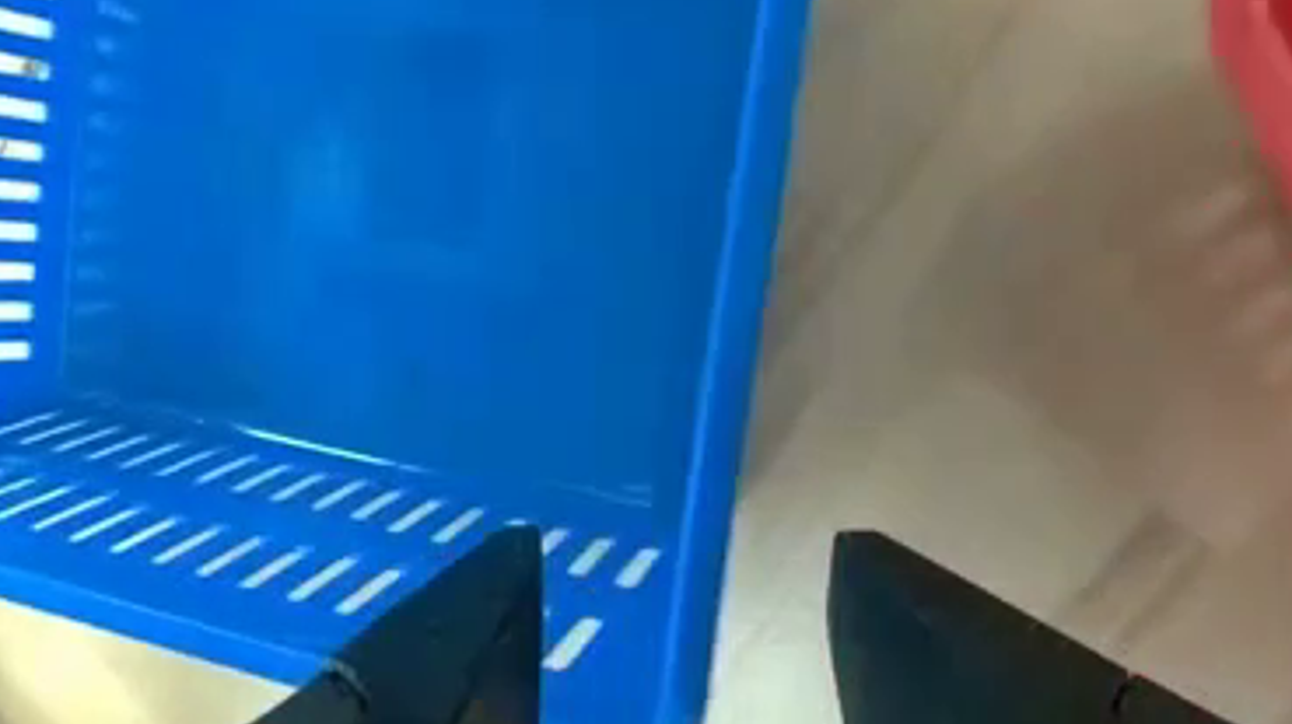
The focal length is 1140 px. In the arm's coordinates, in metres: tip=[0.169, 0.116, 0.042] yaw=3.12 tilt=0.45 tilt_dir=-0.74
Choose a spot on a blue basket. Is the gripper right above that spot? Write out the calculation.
Blue basket: pixel (250, 57)
Where the gripper would land: (825, 490)
Error right in the image ≈ -0.099 m
Error up in the image ≈ 0.072 m
Image right, in the arm's axes = (cos(yaw), sin(yaw)) = (cos(3.12), sin(3.12)) = (-1.000, 0.022)
Image up, in the arm's axes = (-sin(yaw), cos(yaw)) = (-0.022, -1.000)
Move = error right · image right + error up · image up = -0.099 · (-1.000, 0.022) + 0.072 · (-0.022, -1.000) = (0.097, -0.074) m
Goal = tip + move = (0.169, 0.116) + (0.097, -0.074) = (0.266, 0.042) m
Length of the move = √(0.097² + (-0.074)²) = 0.122 m
Lined up (within 0.02 m)? 0.122 ≥ 0.02, so no
